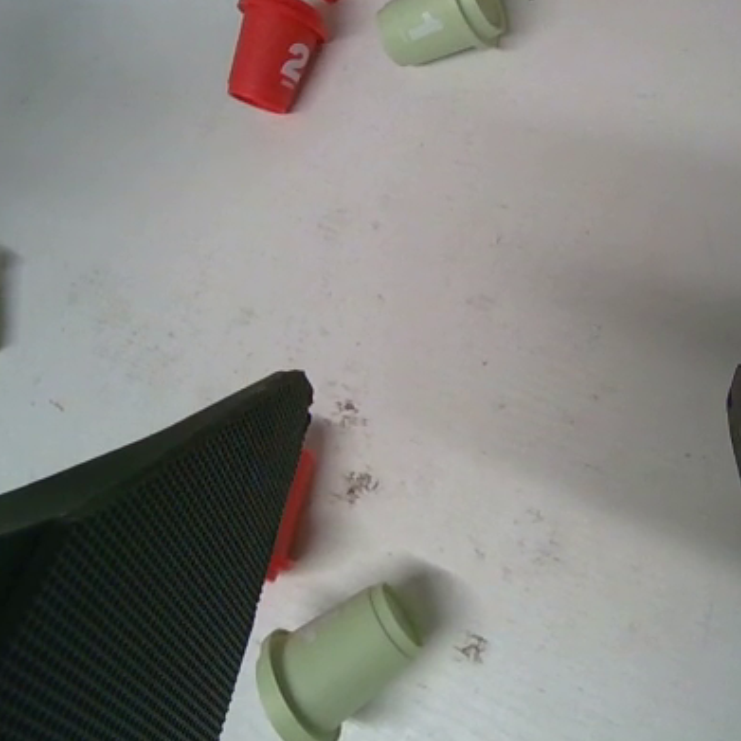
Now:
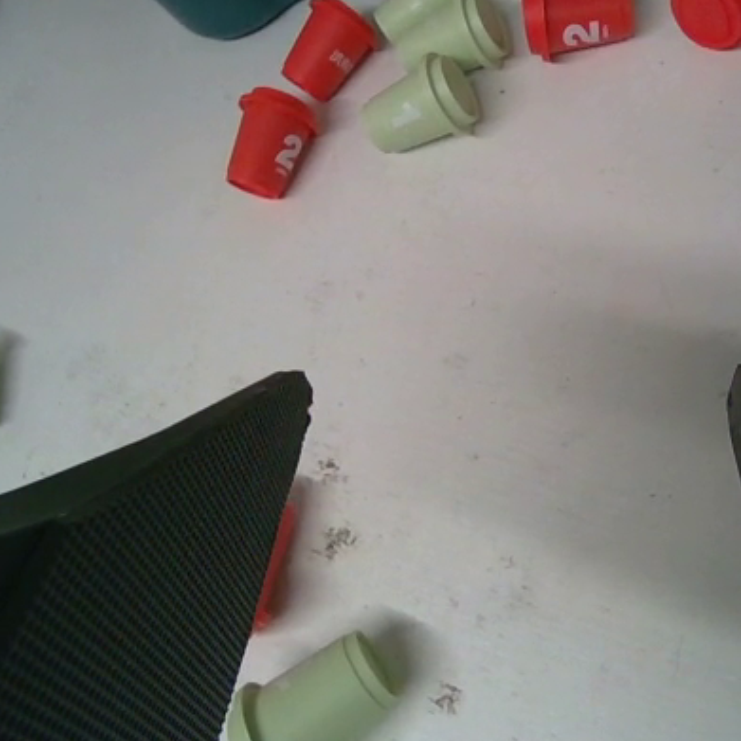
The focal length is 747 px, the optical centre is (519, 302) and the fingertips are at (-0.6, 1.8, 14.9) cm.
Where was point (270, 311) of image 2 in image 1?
[279, 239]
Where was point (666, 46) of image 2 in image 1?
out of view
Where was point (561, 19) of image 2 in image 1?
out of view
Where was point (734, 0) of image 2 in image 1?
out of view
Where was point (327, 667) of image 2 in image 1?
[353, 619]
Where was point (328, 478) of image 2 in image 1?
[347, 420]
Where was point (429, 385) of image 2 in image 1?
[451, 327]
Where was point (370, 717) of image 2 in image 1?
[396, 666]
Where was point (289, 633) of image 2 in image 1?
[313, 576]
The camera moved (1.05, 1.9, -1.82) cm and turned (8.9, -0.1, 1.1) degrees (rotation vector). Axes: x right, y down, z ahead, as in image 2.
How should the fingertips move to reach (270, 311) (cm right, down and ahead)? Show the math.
Same point in image 1: (279, 239)
Lens distortion: small
Without the rotation = (279, 239) rotated by (-8.9, 0.1, -1.1) degrees = (281, 360)
Shift in y = 360 - 311 = 49 px
Pixels from centre = 360 - 302 = 58 px
Depth = (focal length · move down - pixels from centre · move ahead) / shift = (747 · 1.9 - 58 · (-1.82)) / 49 = (1419.3 - (-105.56)) / 49 = 1524.86 / 49 = 31.1 cm
Right of the camera = (x - centre x) · depth / focal length = (270 - 519) · 31.1 / 747 = -10.4 cm
Down from the camera = (y - centre y) · depth / focal length = (311 - 302) · 31.1 / 747 = 0.4 cm
From the fingertips = (right, down, depth) - fingertips = (-10.4, 0.4, 31.1) - (-0.6, 1.8, 14.9) = (-9.8, -1.4, 16.2) cm
Between the fingers? no
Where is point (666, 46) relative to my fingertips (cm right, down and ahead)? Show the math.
Same point in image 1: out of view, so can't triangulate
Depth ≈ 31.0 cm
Right of the camera = (x - centre x) · depth / focal length = (666 - 519) · 31.0 / 747 = 6.1 cm
Down from the camera = (y - centre y) · depth / focal length = (46 - 302) · 31.0 / 747 = -10.6 cm
From the fingertips = (right, down, depth) - fingertips = (6.1, -10.6, 31.0) - (-0.6, 1.8, 14.9) = (6.7, -12.4, 16.1) cm
Between the fingers? no
